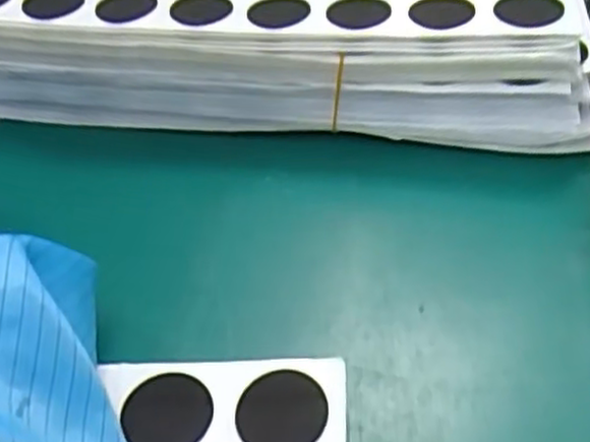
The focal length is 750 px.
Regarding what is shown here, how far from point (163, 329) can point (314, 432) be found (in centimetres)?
9.0

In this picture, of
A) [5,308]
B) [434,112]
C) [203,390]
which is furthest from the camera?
[434,112]

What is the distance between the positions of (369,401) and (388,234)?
0.265 ft

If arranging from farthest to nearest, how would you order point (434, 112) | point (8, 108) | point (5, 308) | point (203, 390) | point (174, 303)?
1. point (8, 108)
2. point (434, 112)
3. point (174, 303)
4. point (203, 390)
5. point (5, 308)

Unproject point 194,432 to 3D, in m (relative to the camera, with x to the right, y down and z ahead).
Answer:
(-0.032, 0.068, 0.243)

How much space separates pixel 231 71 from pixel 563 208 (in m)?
0.160

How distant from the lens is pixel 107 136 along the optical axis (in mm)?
379

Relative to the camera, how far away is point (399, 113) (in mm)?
344

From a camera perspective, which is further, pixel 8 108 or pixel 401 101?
pixel 8 108

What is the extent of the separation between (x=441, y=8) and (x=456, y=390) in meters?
0.176

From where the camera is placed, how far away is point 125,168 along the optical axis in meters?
0.369

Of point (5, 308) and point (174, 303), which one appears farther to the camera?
point (174, 303)

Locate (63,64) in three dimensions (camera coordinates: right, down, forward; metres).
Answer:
(-0.112, -0.076, 0.357)

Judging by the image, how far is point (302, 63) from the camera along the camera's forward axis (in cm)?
33.8

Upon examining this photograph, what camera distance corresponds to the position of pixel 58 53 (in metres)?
0.356

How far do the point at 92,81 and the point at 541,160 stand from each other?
21.6 cm

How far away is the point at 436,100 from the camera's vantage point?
337mm

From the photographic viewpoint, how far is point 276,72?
1.127ft

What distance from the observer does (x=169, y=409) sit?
25.0cm

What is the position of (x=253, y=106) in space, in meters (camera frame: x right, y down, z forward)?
(-0.020, -0.055, 0.356)

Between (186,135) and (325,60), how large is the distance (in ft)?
0.271

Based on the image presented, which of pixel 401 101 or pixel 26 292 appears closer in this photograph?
pixel 26 292

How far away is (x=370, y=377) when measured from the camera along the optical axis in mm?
269
